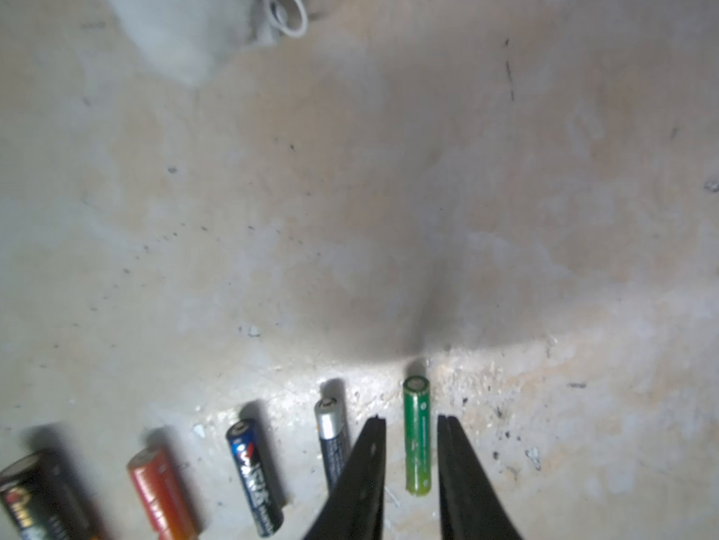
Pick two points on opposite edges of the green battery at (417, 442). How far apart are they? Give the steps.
Actual size: about 4.5 cm
Edge pixels: (415, 374), (420, 495)
Size in pixels = sqrt((420 - 415)^2 + (495 - 374)^2) = 121 px
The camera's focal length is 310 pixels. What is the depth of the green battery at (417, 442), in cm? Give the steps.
Depth = focal length * actual size / size in pixels = 310 * 4.5 / 121 = 11.5 cm
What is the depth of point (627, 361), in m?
0.12
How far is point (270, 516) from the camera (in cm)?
11.5
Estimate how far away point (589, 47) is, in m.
0.10
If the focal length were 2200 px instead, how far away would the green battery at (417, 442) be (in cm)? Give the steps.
Depth = focal length * actual size / size in pixels = 2200 * 4.5 / 121 = 81.8 cm
